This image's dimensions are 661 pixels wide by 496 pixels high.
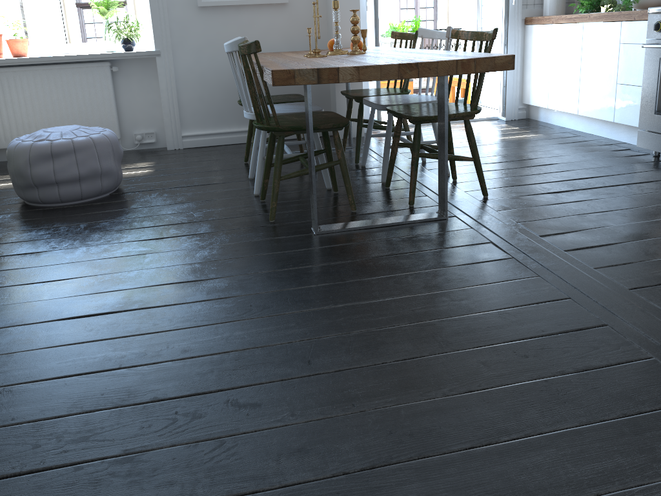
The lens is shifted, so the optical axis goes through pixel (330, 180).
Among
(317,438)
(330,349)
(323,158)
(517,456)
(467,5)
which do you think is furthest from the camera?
(467,5)

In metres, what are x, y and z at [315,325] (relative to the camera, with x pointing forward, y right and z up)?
(1.70, -0.04, -0.43)

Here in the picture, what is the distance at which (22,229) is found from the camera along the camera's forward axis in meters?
2.73

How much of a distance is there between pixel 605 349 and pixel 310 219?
1452 millimetres

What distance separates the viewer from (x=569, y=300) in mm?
1775

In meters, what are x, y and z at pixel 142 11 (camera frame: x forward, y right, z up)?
(4.68, -1.55, 1.39)

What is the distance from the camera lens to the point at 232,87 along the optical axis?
4.51 metres

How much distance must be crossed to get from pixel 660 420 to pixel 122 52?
4046 mm

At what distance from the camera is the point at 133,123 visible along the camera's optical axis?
452cm

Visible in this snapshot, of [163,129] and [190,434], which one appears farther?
[163,129]

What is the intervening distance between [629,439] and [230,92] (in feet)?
12.5

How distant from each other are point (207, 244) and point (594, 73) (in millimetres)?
3113

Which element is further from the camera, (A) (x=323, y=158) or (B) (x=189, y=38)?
(B) (x=189, y=38)

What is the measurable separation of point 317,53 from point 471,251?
1479 millimetres

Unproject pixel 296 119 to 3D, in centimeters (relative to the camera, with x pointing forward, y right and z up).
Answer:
(277, -17, 30)

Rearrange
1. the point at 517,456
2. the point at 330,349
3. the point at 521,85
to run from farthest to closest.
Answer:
the point at 521,85 → the point at 330,349 → the point at 517,456

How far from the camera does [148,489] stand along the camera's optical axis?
1.11 metres

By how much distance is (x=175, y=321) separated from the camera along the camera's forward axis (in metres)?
1.77

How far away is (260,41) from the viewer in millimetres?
4468

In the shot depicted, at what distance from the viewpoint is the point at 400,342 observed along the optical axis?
5.20ft

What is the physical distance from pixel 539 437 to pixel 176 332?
3.39ft

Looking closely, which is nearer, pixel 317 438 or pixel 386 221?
pixel 317 438

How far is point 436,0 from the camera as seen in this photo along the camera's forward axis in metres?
13.2
